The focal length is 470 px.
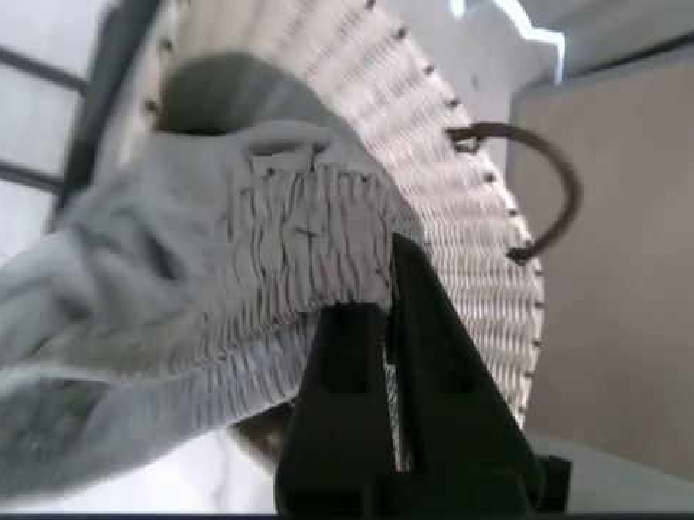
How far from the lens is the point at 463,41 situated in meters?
1.15

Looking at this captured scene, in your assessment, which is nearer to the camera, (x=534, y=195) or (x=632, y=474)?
(x=632, y=474)

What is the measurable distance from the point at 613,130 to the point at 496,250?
0.69 meters

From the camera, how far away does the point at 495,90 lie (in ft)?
3.99

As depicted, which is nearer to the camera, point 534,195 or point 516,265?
point 516,265

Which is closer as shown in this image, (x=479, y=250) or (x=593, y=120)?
(x=479, y=250)

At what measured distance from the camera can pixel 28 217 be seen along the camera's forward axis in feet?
1.98

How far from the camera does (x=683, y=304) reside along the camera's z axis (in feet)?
2.71

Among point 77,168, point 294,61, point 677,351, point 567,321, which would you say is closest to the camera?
point 294,61

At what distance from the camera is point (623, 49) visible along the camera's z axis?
120.8 cm

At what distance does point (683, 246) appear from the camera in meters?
0.84

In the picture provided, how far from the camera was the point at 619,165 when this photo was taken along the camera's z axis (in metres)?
0.97

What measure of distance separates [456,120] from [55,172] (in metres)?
0.53

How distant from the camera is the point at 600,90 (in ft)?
3.42

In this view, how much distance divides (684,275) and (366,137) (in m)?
0.68

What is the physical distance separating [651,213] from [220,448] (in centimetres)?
89.8

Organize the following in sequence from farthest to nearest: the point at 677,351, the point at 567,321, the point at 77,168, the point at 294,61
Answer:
the point at 567,321, the point at 677,351, the point at 77,168, the point at 294,61

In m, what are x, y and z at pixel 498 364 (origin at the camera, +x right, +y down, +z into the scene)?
(0.158, 0.109, 0.491)

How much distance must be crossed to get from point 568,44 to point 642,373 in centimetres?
86.7

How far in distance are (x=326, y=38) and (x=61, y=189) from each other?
0.43 metres

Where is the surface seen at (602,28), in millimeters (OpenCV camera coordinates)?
(632, -576, 1155)

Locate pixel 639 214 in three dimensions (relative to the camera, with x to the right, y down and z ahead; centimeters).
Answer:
(57.3, -8.9, 91.7)

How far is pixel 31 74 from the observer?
0.60m
